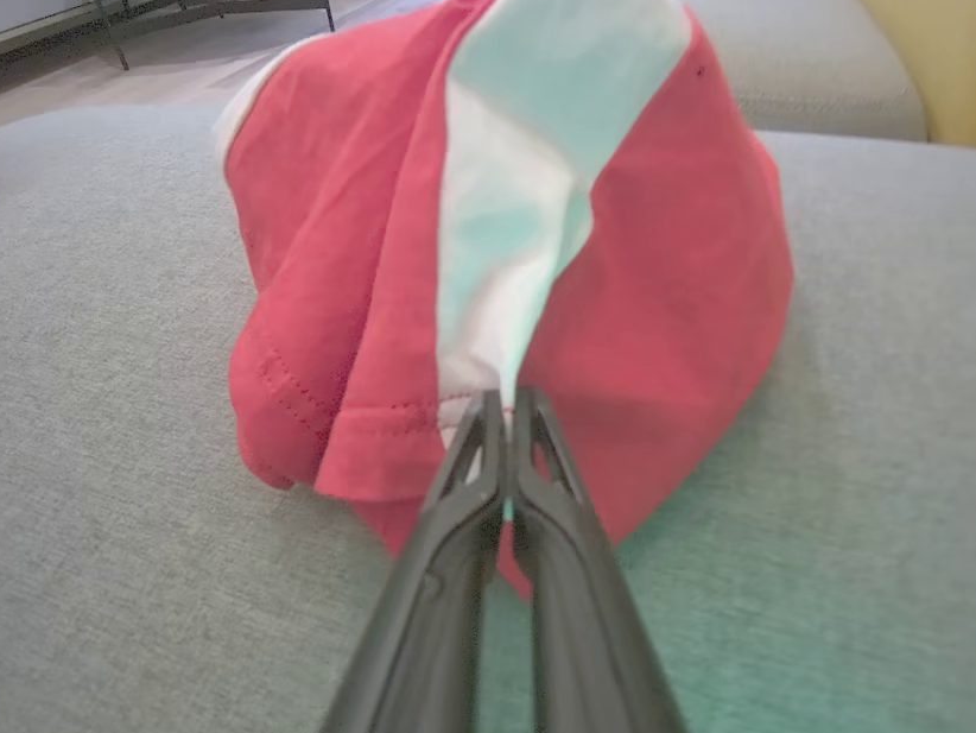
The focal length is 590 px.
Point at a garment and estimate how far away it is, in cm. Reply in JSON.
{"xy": [502, 175], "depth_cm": 10.7}
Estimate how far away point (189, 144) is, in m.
0.354
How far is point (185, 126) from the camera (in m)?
0.385
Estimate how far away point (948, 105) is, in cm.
48.4
